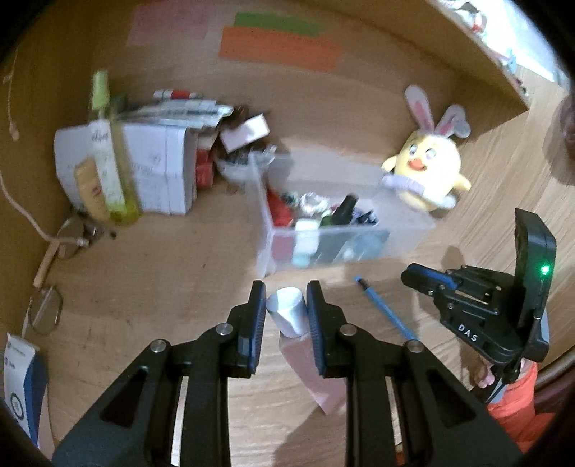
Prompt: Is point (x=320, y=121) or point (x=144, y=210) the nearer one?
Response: Point (x=144, y=210)

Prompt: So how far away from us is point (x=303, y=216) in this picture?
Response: 34.5 cm

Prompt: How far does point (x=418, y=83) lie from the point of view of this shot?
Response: 34.2 cm

